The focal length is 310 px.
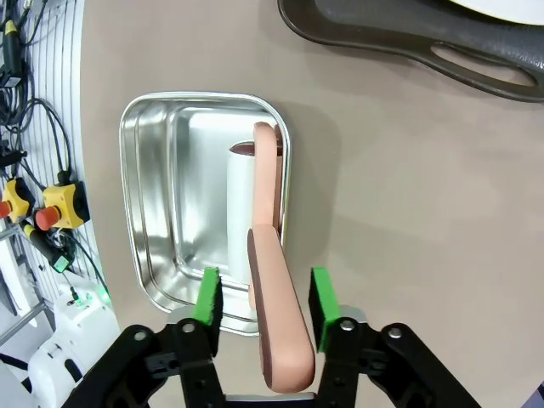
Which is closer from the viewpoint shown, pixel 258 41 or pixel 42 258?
pixel 258 41

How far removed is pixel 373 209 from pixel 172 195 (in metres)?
0.172

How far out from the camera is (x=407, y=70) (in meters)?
0.187

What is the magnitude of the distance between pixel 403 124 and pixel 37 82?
2.179ft

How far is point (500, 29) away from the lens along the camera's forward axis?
15.0cm

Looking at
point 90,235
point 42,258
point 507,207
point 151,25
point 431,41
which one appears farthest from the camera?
point 42,258

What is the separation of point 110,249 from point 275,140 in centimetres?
26.2

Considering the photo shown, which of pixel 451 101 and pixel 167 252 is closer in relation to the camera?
pixel 451 101

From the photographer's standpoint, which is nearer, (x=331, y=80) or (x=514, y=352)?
(x=331, y=80)

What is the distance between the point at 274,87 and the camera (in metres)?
0.218

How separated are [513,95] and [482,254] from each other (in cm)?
13.4

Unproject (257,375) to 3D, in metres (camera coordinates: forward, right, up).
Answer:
(0.336, -0.020, -0.200)

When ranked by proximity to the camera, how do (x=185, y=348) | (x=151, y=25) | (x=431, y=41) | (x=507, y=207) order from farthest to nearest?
(x=151, y=25), (x=507, y=207), (x=431, y=41), (x=185, y=348)

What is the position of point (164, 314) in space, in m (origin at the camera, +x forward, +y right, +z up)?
(0.341, -0.131, -0.126)

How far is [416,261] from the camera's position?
0.233 meters

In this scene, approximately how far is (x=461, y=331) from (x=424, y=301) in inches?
2.35

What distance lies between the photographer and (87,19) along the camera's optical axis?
235 mm

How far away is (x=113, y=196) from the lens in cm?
30.0

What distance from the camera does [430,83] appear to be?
0.185m

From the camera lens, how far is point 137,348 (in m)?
0.091

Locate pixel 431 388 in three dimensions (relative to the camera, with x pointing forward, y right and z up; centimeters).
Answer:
(7.3, 4.7, -5.4)

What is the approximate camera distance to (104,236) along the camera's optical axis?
0.326 meters
